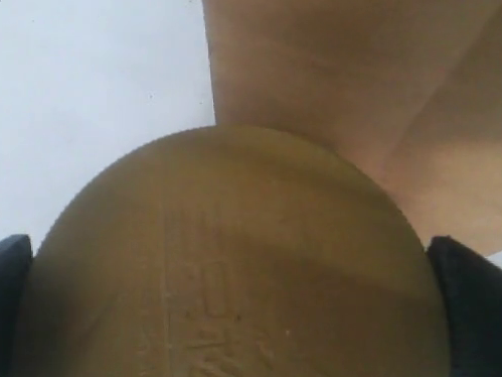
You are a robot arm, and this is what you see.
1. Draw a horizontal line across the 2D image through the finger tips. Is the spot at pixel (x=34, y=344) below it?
yes
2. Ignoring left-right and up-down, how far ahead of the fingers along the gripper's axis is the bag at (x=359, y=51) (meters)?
0.027
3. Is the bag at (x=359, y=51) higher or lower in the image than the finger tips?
higher
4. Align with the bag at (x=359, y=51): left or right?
right
